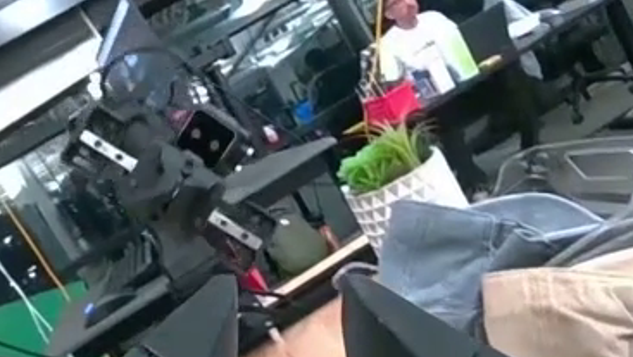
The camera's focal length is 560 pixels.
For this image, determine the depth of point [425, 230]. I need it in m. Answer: Approximately 0.55m.
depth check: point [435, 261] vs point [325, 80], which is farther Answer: My answer is point [325, 80].
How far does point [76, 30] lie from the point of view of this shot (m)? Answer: 3.44m from the camera.
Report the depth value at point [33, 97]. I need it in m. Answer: 3.36m from the camera.
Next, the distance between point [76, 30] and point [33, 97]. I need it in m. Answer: I'd say 0.51m.
